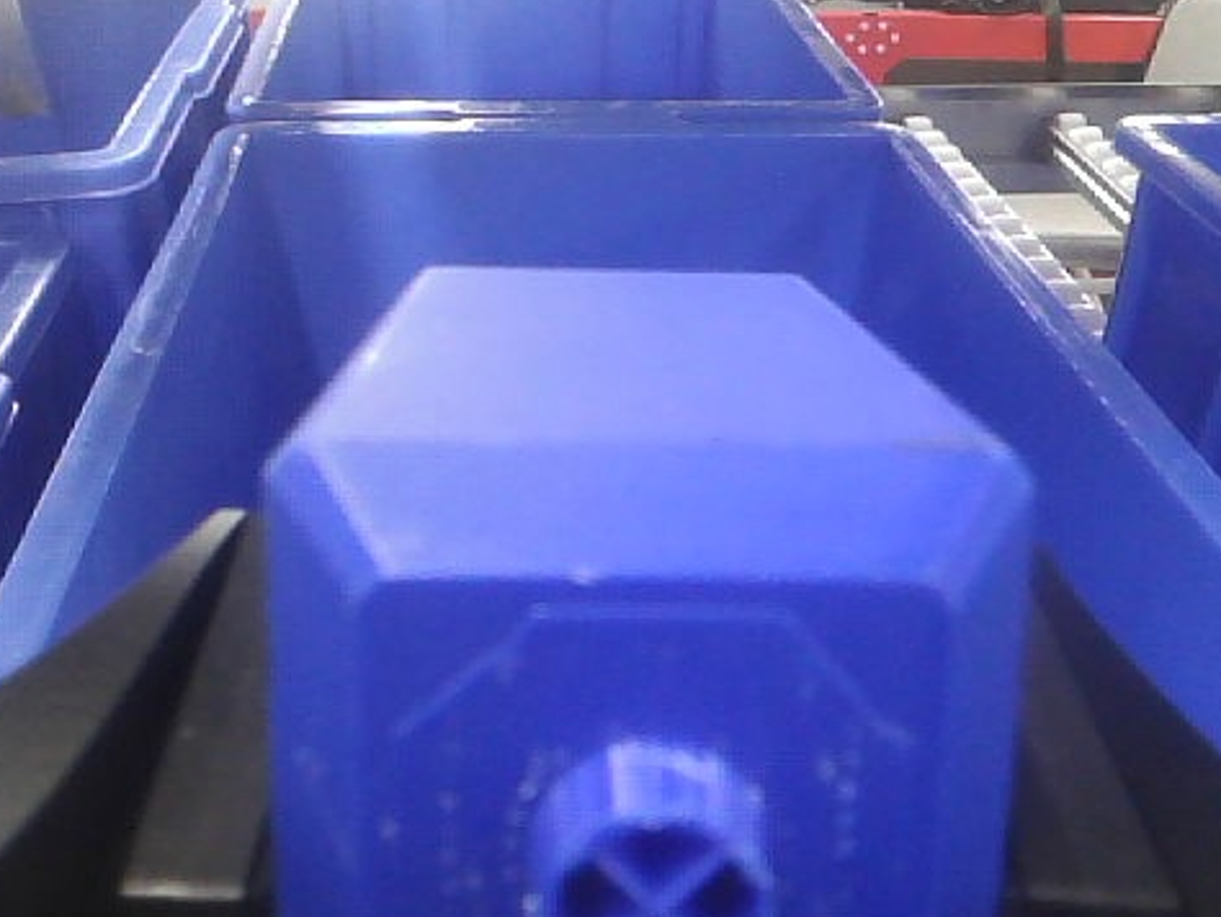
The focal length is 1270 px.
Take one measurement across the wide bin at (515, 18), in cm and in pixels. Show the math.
Physical span ≈ 34.3 cm
Edge pixels: (269, 18), (810, 18)
Span in pixels = 810 - 269 = 541 px
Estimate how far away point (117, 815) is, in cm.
7.9
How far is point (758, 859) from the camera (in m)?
0.067
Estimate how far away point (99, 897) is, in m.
0.076
